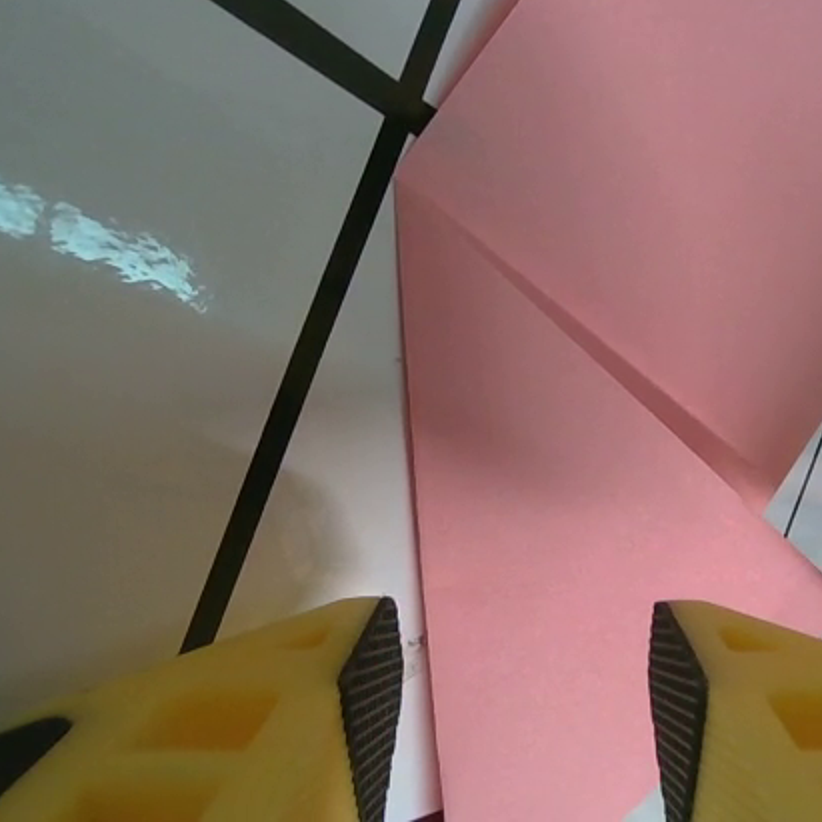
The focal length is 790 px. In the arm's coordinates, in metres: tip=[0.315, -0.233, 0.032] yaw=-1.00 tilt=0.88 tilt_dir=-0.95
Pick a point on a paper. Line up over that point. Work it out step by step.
Paper: at (681, 193)
Where the gripper would land: (395, 555)
Error right in the image ≈ 0.062 m
Error up in the image ≈ 0.039 m
Image right, in the arm's axes = (cos(yaw), sin(yaw)) = (cos(-1.00), sin(-1.00)) = (0.540, -0.841)
Image up, in the arm's axes = (-sin(yaw), cos(yaw)) = (0.841, 0.540)
Move = error right · image right + error up · image up = 0.062 · (0.540, -0.841) + 0.039 · (0.841, 0.540) = (0.066, -0.031) m
Goal = tip + move = (0.315, -0.233) + (0.066, -0.031) = (0.381, -0.264) m
Distance to move = √(0.066² + (-0.031)²) = 0.073 m
Lined up already (within 0.02 m)? 0.073 ≥ 0.02, so no
